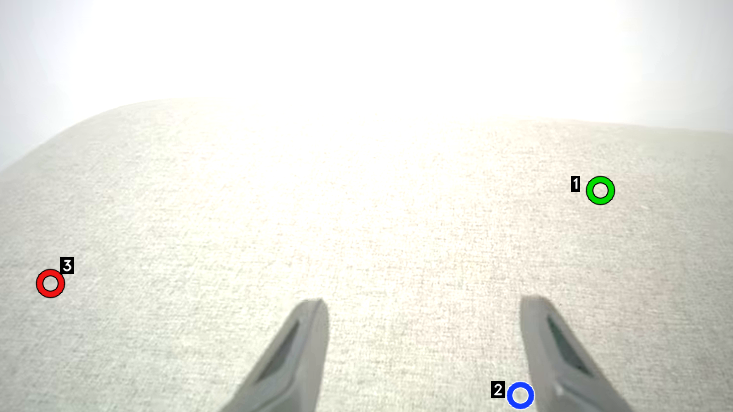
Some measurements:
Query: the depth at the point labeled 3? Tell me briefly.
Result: About 25.9 centimeters from the camera.
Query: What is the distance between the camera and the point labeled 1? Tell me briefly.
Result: Estimated at 28.7 centimeters.
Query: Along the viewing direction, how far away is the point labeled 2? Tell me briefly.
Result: It's about 17.8 centimeters away.
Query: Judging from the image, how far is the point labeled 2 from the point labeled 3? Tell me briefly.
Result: Around 23.4 centimeters.
